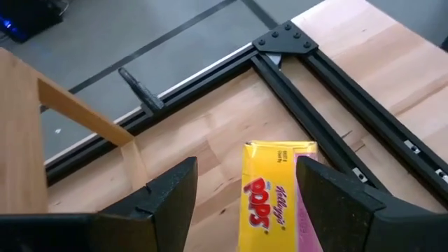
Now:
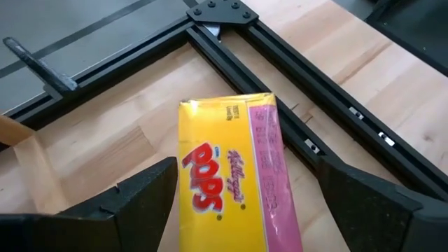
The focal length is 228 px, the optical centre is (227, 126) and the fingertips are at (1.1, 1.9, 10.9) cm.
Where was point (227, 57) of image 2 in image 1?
[286, 84]
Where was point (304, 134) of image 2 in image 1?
[353, 163]
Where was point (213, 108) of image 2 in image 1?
[268, 151]
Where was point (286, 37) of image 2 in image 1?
[346, 64]
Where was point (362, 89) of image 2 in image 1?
[423, 121]
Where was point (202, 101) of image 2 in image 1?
[260, 144]
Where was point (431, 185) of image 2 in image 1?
out of view
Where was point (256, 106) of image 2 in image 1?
[301, 150]
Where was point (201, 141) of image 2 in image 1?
[258, 175]
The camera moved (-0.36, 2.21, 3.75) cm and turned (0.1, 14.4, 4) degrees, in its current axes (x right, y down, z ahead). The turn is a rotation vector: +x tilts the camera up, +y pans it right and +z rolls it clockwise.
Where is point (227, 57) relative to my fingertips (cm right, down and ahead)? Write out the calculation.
In image 1: (286, 84)
Lens distortion: small
Without the rotation = (286, 84) rotated by (-0.1, -14.4, -4) degrees = (225, 84)
Shift in y = 84 - 57 = 27 px
Pixels from centre = 84 - 126 = -42 px
Depth = (focal length × move down - pixels from centre × move ahead) / shift = (228 × 2.21 - (-42) × 3.75) / 27 = (503.88 - (-157.5)) / 27 = 661.38 / 27 = 24.5 cm
Right of the camera = (x - centre x) × depth / focal length = (227 - 227) × 24.5 / 228 = 0.0 cm
Down from the camera = (y - centre y) × depth / focal length = (57 - 126) × 24.5 / 228 = -7.4 cm
From the fingertips = (right, down, depth) - fingertips = (0.0, -7.4, 24.5) - (1.1, 1.9, 10.9) = (-1.1, -9.3, 13.6) cm
Between the fingers? no
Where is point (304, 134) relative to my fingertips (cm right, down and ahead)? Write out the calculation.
In image 1: (353, 163)
Lens distortion: small
Without the rotation = (353, 163) rotated by (-0.1, -14.4, -4) degrees = (288, 154)
Shift in y = 154 - 134 = 20 px
Pixels from centre = 154 - 126 = 28 px
Depth = (focal length × move down - pixels from centre × move ahead) / shift = (228 × 2.21 - 28 × 3.75) / 20 = (503.88 - 105) / 20 = 398.88 / 20 = 19.9 cm
Right of the camera = (x - centre x) × depth / focal length = (304 - 227) × 19.9 / 228 = 6.7 cm
Down from the camera = (y - centre y) × depth / focal length = (134 - 126) × 19.9 / 228 = 0.7 cm
From the fingertips = (right, down, depth) - fingertips = (6.7, 0.7, 19.9) - (1.1, 1.9, 10.9) = (5.6, -1.2, 9.0) cm
Between the fingers? no
